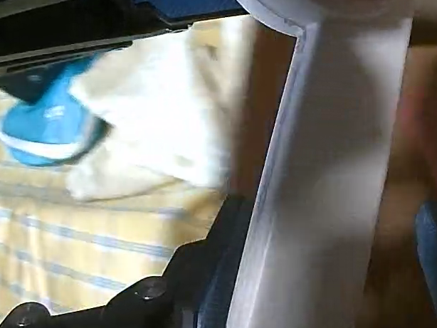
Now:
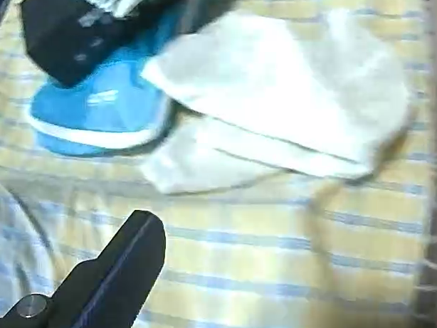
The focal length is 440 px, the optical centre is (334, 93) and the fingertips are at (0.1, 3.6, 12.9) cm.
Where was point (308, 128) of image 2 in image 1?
[189, 142]
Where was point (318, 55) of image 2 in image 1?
[209, 67]
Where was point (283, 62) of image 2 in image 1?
[177, 77]
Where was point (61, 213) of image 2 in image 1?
[6, 217]
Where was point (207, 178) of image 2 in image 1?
[113, 187]
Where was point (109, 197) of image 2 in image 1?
[39, 203]
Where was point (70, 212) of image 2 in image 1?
[12, 216]
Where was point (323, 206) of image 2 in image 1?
[194, 214]
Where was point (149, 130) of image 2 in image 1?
[77, 142]
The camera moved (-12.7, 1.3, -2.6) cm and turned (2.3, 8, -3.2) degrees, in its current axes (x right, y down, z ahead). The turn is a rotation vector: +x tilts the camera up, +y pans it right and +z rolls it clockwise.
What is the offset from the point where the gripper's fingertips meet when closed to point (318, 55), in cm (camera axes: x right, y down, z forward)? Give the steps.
Match in image 1: (209, 67)
Lens distortion: small
Without the rotation = (209, 67) rotated by (-2.3, -8, 3.2) degrees = (141, 75)
Disparity in x = 141 − 318 = -177 px
Pixels from centre = 141 − 334 = -193 px
Depth = (focal length × move right − pixels from centre × move ahead) / disparity = (440 × (-12.7) − (-193) × (-2.6)) / (-177) = (-5588 − 501.8) / (-177) = -6089.8 / (-177) = 34.4 cm
Right of the camera = (x − centre x) × depth / focal length = (318 − 334) × 34.4 / 440 = -1.3 cm
Down from the camera = (y − centre y) × depth / focal length = (55 − 93) × 34.4 / 440 = -3.0 cm
From the fingertips = (right, down, depth) − fingertips = (-1.3, -3.0, 34.4) − (0.1, 3.6, 12.9) = (-1.4, -6.6, 21.5) cm
Would the fingertips close on that exact spot? no
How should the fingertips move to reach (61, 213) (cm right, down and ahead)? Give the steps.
Match in image 1: (6, 217)
Lens distortion: too large to triangulate
Depth ≈ 27.1 cm
Right of the camera ≈ -20.1 cm
Down from the camera ≈ 8.9 cm
From the fingertips = (right, down, depth) − fingertips = (-20.1, 8.9, 27.1) − (0.1, 3.6, 12.9) = (-20.2, 5.3, 14.2) cm
Would the fingertips close on that exact spot? no
